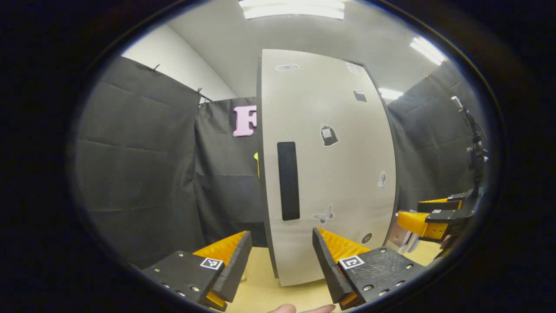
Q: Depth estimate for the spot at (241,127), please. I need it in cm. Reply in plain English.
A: The distance between the lens and the spot at (241,127) is 117 cm.
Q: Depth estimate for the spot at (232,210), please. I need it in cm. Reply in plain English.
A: The distance between the lens and the spot at (232,210) is 92 cm.
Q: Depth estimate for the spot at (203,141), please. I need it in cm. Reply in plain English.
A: The distance between the lens and the spot at (203,141) is 105 cm.
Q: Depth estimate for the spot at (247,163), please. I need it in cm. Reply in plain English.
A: The distance between the lens and the spot at (247,163) is 105 cm.
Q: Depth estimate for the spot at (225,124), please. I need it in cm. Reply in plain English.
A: The distance between the lens and the spot at (225,124) is 116 cm.
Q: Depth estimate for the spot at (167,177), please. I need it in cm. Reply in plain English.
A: The distance between the lens and the spot at (167,177) is 80 cm.
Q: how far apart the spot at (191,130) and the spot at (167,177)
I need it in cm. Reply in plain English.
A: The straight-line distance between the spot at (191,130) and the spot at (167,177) is 55 cm.
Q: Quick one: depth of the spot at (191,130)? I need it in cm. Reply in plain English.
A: The estimated depth of the spot at (191,130) from the camera is 109 cm.
